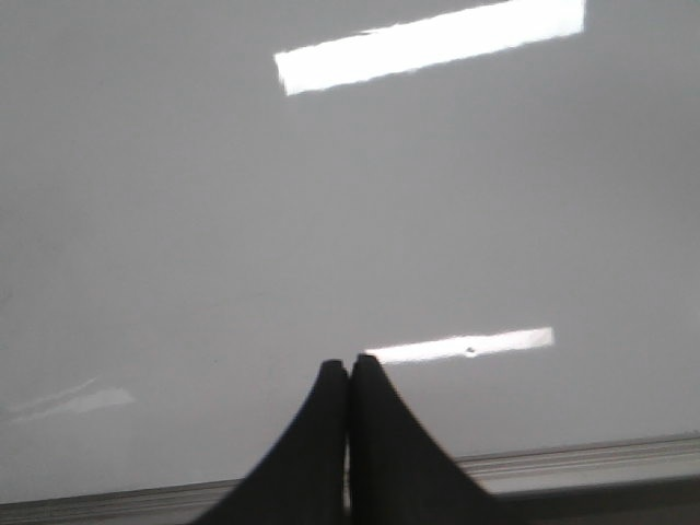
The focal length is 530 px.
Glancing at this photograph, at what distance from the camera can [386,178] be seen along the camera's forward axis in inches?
11.05

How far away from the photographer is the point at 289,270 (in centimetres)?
28.2

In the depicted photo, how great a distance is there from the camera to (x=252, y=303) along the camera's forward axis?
0.926 feet

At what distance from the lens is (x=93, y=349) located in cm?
29.3

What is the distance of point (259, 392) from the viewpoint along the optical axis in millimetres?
274

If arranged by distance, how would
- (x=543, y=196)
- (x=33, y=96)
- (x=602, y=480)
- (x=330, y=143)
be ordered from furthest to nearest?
1. (x=33, y=96)
2. (x=330, y=143)
3. (x=543, y=196)
4. (x=602, y=480)

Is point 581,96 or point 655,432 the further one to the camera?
point 581,96

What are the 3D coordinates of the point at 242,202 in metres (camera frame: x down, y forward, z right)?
(-0.026, 0.292, -0.061)

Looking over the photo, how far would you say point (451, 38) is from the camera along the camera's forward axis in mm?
286

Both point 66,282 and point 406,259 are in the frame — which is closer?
point 406,259

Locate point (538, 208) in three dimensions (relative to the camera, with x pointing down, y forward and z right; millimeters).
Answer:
(-21, 267, 92)

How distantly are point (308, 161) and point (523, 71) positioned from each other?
121 mm

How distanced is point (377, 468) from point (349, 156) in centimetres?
22.7

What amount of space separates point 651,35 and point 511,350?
0.566ft

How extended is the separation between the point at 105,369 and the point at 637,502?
27.2 centimetres

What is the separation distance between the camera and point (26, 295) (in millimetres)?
305

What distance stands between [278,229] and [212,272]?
0.140 feet

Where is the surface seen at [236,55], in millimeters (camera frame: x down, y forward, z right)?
(-111, 306, -67)

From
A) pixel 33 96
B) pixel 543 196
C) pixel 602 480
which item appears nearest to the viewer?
pixel 602 480

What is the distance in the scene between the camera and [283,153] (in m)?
0.29

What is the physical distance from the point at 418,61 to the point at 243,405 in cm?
20.2

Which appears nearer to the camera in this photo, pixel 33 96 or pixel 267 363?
pixel 267 363

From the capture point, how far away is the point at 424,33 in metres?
0.29
